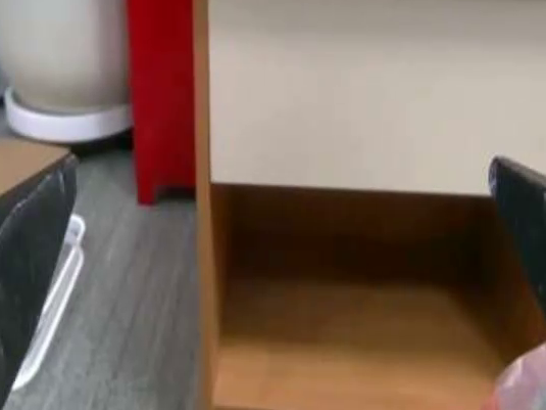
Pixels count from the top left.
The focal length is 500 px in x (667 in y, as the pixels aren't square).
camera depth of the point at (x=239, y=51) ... 40.2 cm
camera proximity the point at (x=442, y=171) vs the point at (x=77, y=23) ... the point at (x=442, y=171)
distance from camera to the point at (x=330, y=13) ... 39.0 cm
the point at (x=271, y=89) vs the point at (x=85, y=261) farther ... the point at (x=85, y=261)
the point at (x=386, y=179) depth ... 44.7 cm
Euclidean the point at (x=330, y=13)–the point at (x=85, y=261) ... 60.9 cm
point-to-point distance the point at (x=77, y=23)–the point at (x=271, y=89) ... 69.0 cm
